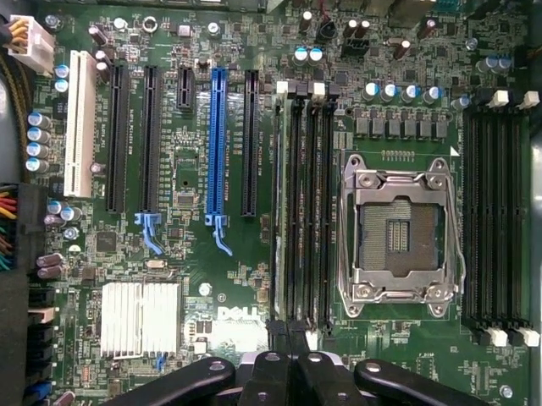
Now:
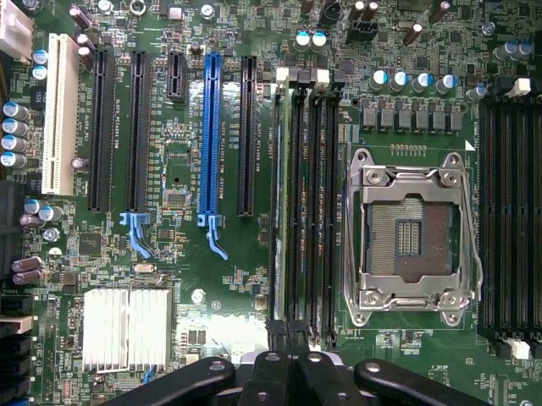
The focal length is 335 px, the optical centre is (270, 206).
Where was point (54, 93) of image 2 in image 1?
[75, 105]
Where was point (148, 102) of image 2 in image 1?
[159, 112]
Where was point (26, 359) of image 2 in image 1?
[49, 346]
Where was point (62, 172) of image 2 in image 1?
[82, 177]
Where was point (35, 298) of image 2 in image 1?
[57, 291]
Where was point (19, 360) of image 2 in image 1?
[43, 347]
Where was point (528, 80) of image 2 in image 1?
[506, 92]
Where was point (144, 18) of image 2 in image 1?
[155, 34]
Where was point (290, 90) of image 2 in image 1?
[289, 101]
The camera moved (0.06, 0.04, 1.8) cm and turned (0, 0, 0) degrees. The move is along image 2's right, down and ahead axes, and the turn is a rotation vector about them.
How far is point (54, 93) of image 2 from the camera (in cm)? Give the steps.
In image 1: (75, 105)
Lens distortion: small
With the camera's turn undone = (75, 105) rotated by (0, 0, 0) degrees = (75, 105)
Parallax in x = 75 - 54 = 21 px
Pixels from centre = 75 - 270 = -195 px
Depth = (focal length * move right - pixels from centre * move ahead) / parallax = (335 * 0.06 - (-195) * 1.8) / 21 = (20.1 - (-351)) / 21 = 371.1 / 21 = 17.7 cm
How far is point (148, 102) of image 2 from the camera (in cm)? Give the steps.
In image 1: (159, 112)
Lens distortion: small
With the camera's turn undone = (159, 112) rotated by (0, 0, 0) degrees = (159, 112)
Parallax in x = 159 - 148 = 11 px
Pixels from centre = 159 - 270 = -111 px
Depth = (focal length * move right - pixels from centre * move ahead) / parallax = (335 * 0.06 - (-111) * 1.8) / 11 = (20.1 - (-199.8)) / 11 = 219.9 / 11 = 20.0 cm
